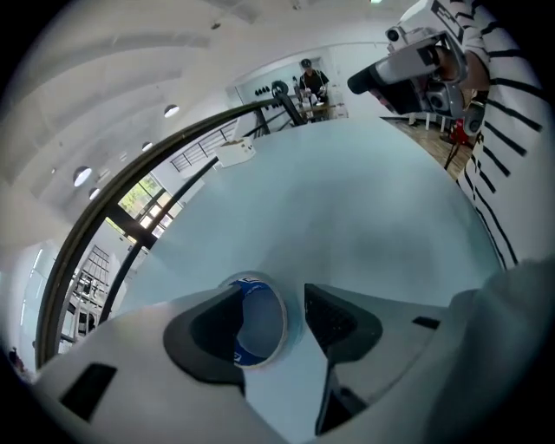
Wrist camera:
Locate the tape and estimate the distance from the camera (inches).
=> x=260, y=319, 5.3 inches
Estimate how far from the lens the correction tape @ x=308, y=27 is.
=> Can't see any correction tape.
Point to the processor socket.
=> Not visible.
